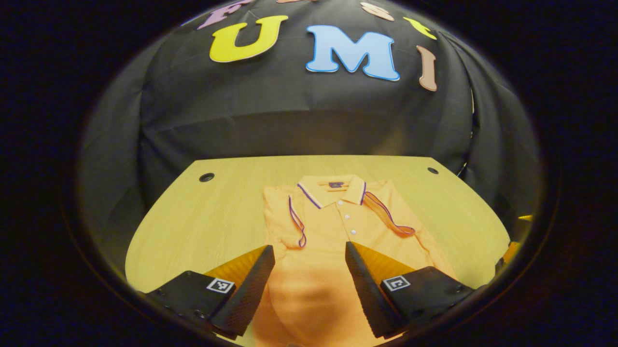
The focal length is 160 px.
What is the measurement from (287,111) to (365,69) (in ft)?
1.190

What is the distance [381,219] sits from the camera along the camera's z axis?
0.954 feet

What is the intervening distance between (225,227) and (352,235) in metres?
0.255

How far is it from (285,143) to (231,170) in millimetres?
237

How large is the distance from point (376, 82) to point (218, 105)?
63.2 centimetres

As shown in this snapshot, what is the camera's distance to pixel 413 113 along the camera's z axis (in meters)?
0.518

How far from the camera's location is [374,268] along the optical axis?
0.086 metres

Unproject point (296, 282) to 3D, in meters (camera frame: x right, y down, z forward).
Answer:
(-0.020, 0.179, 0.181)

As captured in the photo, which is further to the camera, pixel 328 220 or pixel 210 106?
pixel 210 106

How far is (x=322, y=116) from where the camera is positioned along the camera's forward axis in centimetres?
53.8

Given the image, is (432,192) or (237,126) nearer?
(432,192)

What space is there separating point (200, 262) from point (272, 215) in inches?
7.42

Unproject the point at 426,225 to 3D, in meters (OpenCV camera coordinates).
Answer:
(0.270, 0.126, 0.265)

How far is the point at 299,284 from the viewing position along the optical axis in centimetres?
17.8

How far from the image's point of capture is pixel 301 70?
0.437 m

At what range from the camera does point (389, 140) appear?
0.600m

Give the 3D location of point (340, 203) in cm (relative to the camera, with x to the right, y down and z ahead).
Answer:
(7.0, 6.5, 34.0)

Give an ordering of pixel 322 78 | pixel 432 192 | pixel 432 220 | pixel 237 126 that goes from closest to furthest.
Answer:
1. pixel 432 220
2. pixel 432 192
3. pixel 322 78
4. pixel 237 126

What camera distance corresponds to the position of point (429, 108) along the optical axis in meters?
0.496

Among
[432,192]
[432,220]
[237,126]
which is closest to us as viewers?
[432,220]

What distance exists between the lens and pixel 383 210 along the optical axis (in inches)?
11.55

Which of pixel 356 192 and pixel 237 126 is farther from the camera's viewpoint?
pixel 237 126

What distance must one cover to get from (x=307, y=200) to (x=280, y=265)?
181 mm
